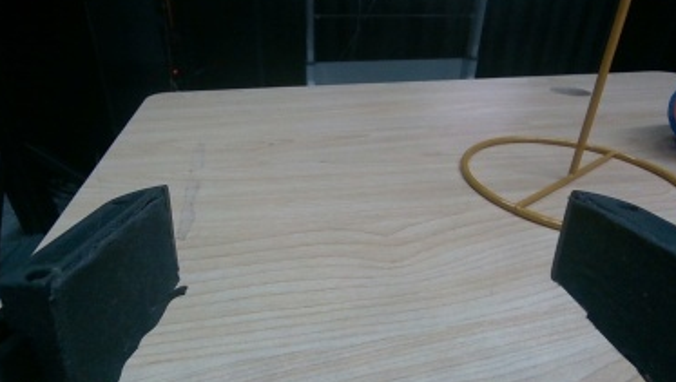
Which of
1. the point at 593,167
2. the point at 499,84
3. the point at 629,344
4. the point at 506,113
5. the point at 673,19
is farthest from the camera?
the point at 673,19

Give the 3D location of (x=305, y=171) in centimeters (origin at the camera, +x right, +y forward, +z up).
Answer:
(-2.6, 31.0, 1.6)

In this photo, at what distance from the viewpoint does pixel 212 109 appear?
44.6 cm

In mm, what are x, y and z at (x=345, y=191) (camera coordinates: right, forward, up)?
(5, 284, 0)

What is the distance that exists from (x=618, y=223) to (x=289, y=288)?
148 mm

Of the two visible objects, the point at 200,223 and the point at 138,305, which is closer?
the point at 138,305

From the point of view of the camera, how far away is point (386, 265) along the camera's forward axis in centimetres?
21.2

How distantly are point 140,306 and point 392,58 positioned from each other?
1900 millimetres

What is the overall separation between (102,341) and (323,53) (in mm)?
1777

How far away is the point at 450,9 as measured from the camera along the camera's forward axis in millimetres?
1781

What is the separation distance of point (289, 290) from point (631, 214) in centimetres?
14.8

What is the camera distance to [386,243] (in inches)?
9.02

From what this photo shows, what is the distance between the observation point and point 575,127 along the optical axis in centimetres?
41.2

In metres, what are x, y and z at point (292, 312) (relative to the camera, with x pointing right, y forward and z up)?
(-0.021, 0.181, -0.056)

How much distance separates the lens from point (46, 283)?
5.3 cm

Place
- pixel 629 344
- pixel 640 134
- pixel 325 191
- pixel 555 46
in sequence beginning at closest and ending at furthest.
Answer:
pixel 629 344, pixel 325 191, pixel 640 134, pixel 555 46

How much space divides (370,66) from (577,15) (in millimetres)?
1216

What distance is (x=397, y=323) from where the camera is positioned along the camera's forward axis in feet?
0.58

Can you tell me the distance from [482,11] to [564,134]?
1.46m

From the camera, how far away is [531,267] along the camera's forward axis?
8.35 inches

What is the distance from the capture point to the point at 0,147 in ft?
3.50

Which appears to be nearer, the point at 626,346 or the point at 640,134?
the point at 626,346
